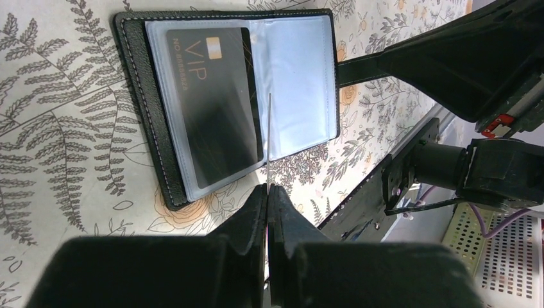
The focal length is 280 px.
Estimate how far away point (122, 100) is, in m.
0.132
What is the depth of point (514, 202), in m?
0.323
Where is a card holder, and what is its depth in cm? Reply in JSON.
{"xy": [288, 70], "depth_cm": 19.6}
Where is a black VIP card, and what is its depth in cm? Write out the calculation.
Location: (210, 51)
Endpoints: (206, 29), (233, 174)
Span in pixels = √((233 − 206)² + (174 − 29)²) = 147 px
Actual span ≈ 8.5 cm
Distance from the camera = focal length × actual span ÷ span in pixels = 280 × 8.5 ÷ 147 = 16.2 cm
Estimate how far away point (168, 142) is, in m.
0.142
